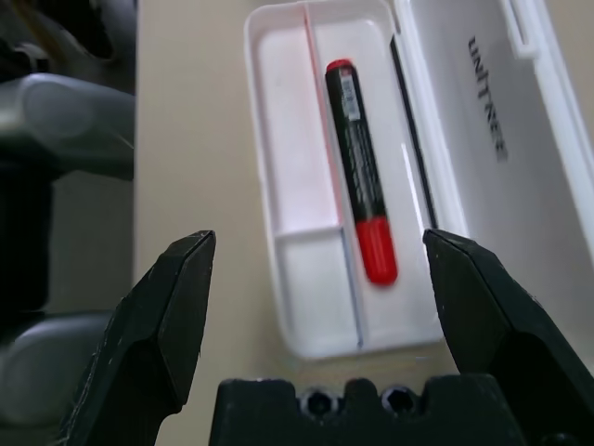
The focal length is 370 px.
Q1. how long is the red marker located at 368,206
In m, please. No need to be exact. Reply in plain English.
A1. Based on the photo, the length of the red marker located at 368,206 is estimated at 0.12m.

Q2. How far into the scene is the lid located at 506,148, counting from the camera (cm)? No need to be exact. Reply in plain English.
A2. The distance from the camera to the lid located at 506,148 is 13cm.

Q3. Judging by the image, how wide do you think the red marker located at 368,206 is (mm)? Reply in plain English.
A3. Width-wise, the red marker located at 368,206 comes in at 16mm.

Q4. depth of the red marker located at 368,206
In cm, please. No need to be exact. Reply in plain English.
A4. The red marker located at 368,206 is at a depth of 18cm.

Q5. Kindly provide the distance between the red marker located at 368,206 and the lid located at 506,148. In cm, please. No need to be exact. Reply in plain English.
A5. As the crow flies, the red marker located at 368,206 to the lid located at 506,148 is 7cm.

